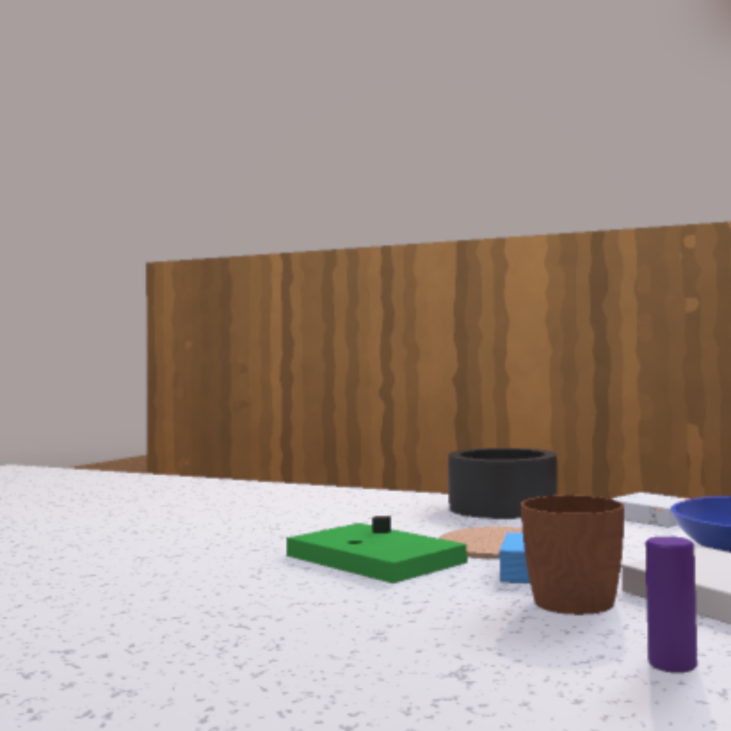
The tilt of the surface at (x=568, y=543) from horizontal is 86°.
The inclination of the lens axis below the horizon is 1°.
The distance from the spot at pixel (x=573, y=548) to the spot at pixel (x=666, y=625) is 86 millimetres.
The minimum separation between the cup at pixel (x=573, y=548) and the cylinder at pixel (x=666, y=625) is 62 millimetres.
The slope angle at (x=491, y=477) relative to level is 90°.
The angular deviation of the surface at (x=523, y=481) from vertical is 0°.
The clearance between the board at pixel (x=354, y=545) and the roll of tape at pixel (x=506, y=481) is 119 millimetres.
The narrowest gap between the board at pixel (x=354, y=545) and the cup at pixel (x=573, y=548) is 80 millimetres.
